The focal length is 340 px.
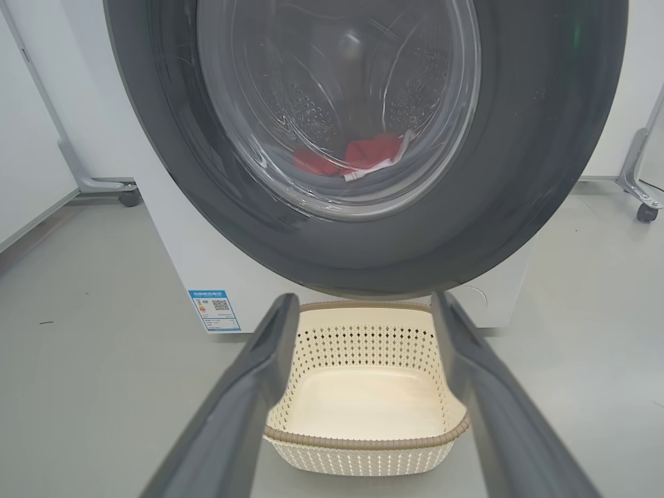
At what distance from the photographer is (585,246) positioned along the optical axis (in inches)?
32.49

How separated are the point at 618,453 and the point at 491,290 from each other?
0.951 feet

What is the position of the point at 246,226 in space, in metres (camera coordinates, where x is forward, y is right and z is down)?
(0.455, -0.110, -0.029)

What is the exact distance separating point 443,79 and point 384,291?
0.264m

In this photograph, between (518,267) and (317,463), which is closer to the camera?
(317,463)

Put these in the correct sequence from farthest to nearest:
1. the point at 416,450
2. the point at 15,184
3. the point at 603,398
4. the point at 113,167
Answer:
the point at 113,167, the point at 15,184, the point at 603,398, the point at 416,450

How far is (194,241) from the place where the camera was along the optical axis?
53.2cm

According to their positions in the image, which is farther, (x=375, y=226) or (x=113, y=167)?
(x=113, y=167)

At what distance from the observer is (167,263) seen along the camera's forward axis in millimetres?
893

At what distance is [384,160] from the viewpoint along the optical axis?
48.0cm

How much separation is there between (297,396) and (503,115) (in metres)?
0.482

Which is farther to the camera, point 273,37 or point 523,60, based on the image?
point 273,37

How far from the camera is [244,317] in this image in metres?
0.618

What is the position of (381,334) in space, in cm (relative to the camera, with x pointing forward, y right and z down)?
(54.5, 8.1, 14.0)

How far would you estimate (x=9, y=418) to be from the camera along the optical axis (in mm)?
561

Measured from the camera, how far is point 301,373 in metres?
0.564

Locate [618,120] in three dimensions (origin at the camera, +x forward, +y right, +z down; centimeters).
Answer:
(88.7, 80.5, -36.4)

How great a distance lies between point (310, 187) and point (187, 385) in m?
0.407

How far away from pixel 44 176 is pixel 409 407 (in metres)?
1.176

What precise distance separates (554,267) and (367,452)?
670mm

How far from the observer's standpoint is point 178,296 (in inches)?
30.96

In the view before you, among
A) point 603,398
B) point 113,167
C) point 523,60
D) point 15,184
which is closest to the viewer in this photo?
point 523,60

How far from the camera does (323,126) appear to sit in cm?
49.3
